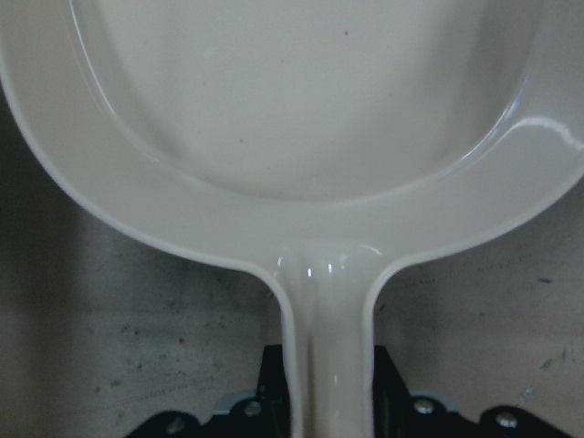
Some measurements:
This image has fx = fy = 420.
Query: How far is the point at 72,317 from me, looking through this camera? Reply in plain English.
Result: 212 mm, roughly.
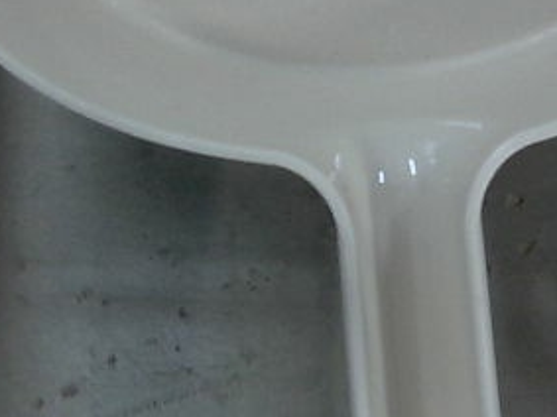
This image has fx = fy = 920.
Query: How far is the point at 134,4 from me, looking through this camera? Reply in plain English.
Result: 252 mm, roughly.
